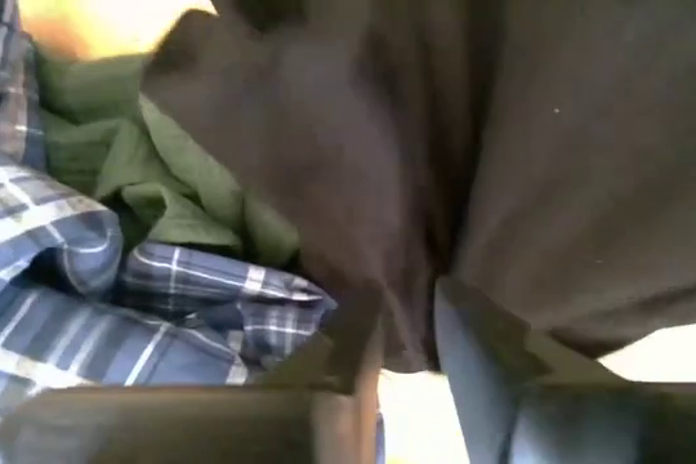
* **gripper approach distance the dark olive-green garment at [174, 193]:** 5.4 centimetres
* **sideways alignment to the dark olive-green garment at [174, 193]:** Left by 8.2 centimetres
